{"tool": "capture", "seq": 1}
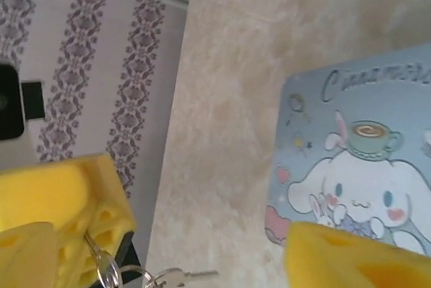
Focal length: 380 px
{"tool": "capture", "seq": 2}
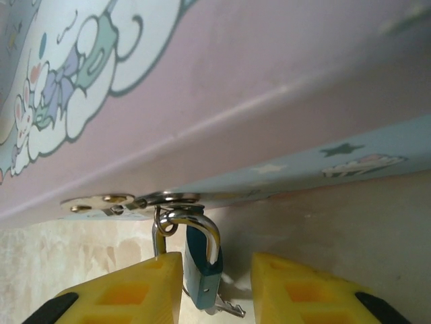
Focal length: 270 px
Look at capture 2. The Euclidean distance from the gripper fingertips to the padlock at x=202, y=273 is 0.6 cm.
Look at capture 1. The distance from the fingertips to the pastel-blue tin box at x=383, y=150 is 16.5 cm.
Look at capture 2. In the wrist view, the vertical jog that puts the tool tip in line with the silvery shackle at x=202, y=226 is 2.0 cm up.
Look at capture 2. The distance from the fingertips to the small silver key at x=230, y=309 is 2.7 cm.
